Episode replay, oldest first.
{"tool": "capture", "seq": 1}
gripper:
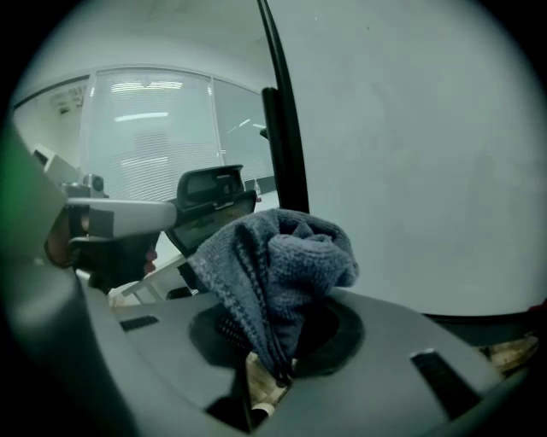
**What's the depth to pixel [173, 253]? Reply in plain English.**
From the lens, pixel [173, 253] is about 0.60 m away.

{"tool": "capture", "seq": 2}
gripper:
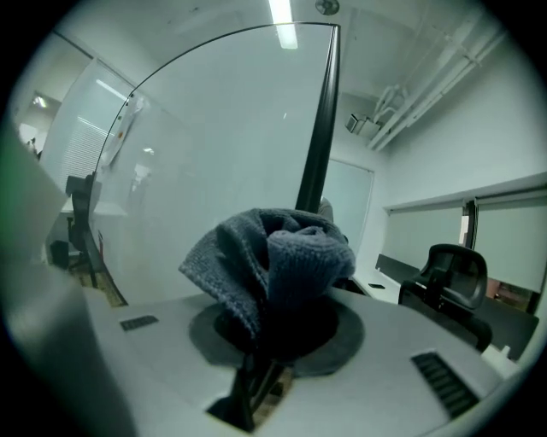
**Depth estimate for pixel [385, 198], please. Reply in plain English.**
The depth of pixel [385, 198] is 1.81 m.

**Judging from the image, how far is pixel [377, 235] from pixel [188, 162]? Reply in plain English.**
The distance separating pixel [377, 235] and pixel [188, 162] is roughly 2.47 m.

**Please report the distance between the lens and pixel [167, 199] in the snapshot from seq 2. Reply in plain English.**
Looking through the camera, pixel [167, 199] in the snapshot from seq 2 is about 0.17 m away.

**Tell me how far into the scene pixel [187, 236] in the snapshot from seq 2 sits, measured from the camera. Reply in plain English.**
Pixel [187, 236] in the snapshot from seq 2 has a depth from the camera of 0.15 m.

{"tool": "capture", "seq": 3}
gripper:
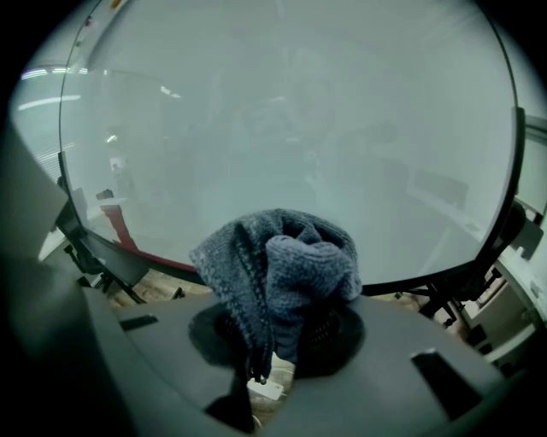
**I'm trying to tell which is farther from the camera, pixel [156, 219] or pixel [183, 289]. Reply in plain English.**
Of pixel [156, 219] and pixel [183, 289], the camera is farther from pixel [183, 289].

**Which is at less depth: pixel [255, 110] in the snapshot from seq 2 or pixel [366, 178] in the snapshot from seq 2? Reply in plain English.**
Of pixel [255, 110] in the snapshot from seq 2 and pixel [366, 178] in the snapshot from seq 2, the camera is closer to pixel [255, 110] in the snapshot from seq 2.

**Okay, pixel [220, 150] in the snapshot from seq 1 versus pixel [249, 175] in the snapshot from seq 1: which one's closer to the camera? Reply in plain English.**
Of pixel [220, 150] in the snapshot from seq 1 and pixel [249, 175] in the snapshot from seq 1, the shallower in depth is pixel [220, 150] in the snapshot from seq 1.

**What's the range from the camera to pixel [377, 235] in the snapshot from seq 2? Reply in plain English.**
Pixel [377, 235] in the snapshot from seq 2 lies at roughly 1.82 m from the camera.

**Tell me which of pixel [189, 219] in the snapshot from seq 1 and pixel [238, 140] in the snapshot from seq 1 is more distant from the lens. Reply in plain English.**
Measured from the camera, the farther of pixel [189, 219] in the snapshot from seq 1 and pixel [238, 140] in the snapshot from seq 1 is pixel [238, 140] in the snapshot from seq 1.

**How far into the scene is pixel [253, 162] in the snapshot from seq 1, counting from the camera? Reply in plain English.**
In camera coordinates, pixel [253, 162] in the snapshot from seq 1 has a depth of 1.72 m.

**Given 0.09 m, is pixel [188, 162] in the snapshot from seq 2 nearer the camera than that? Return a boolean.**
False

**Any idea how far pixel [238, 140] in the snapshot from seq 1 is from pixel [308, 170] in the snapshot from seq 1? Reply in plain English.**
Taking depth into account, pixel [238, 140] in the snapshot from seq 1 and pixel [308, 170] in the snapshot from seq 1 are 1.72 m apart.

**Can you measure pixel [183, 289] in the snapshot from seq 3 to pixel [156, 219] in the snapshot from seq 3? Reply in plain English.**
Pixel [156, 219] in the snapshot from seq 3 lies at a distance from pixel [183, 289] in the snapshot from seq 3 of about 1.10 m.

